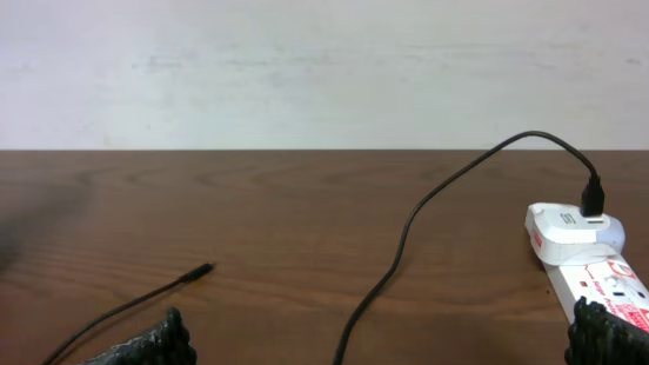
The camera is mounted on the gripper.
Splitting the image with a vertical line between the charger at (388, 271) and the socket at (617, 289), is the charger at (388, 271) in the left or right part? Left.
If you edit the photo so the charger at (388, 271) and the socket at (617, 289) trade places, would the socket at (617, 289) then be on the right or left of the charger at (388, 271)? Left.
